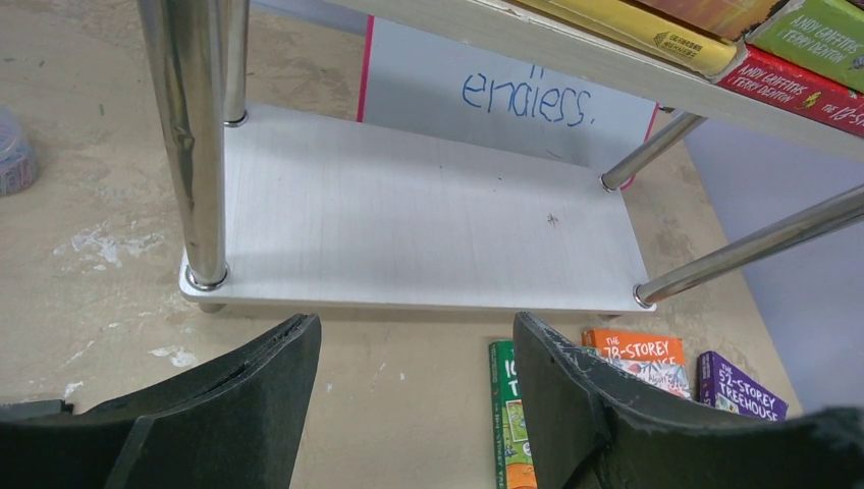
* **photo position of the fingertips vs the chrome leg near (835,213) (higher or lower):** Lower
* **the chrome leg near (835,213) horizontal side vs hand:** Right
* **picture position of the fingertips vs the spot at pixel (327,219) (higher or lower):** Lower
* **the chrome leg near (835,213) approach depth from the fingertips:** 17 centimeters
